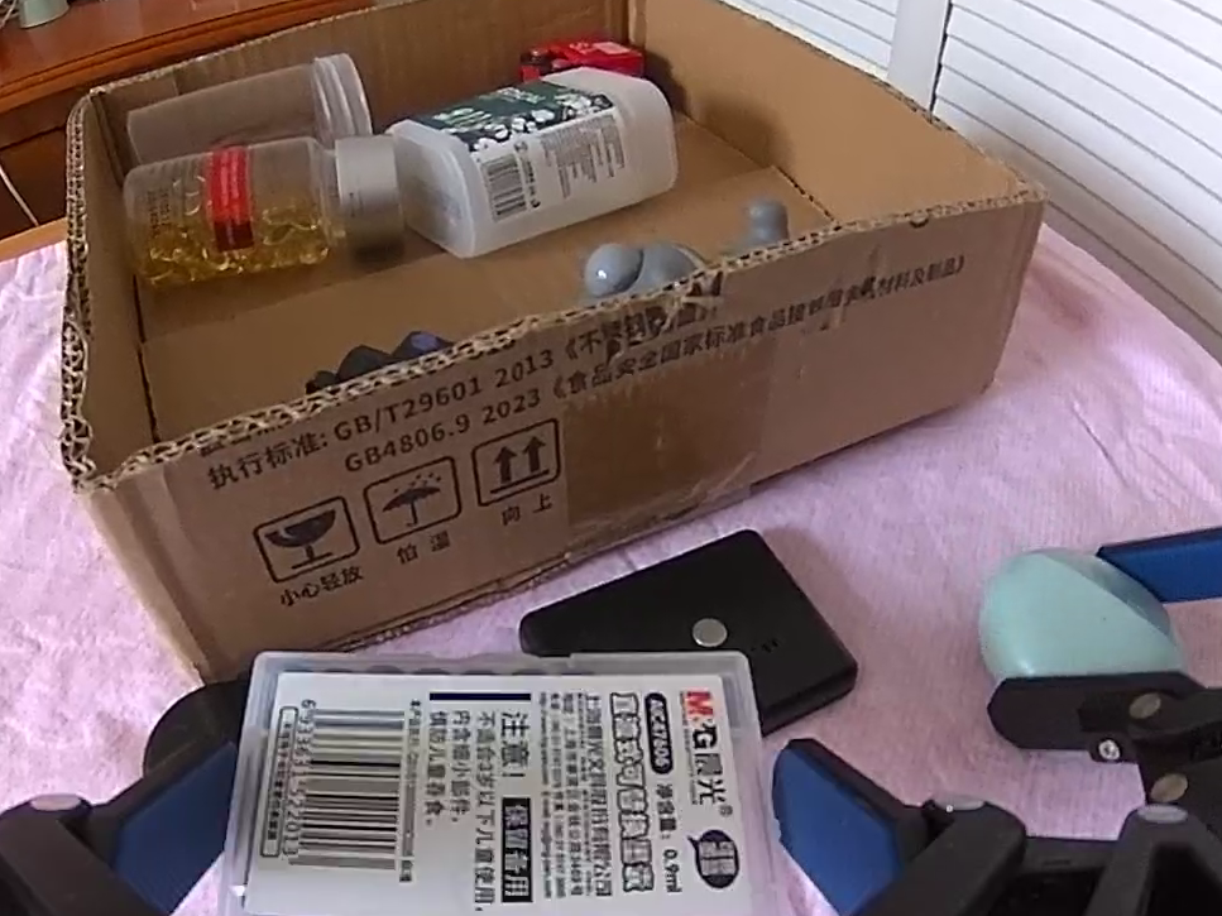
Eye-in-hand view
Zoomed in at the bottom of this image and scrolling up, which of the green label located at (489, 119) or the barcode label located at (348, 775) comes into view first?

the barcode label

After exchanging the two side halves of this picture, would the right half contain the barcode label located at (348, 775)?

yes

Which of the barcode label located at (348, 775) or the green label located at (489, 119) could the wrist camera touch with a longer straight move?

the green label

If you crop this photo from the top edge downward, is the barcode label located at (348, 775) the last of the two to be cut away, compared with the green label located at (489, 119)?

yes

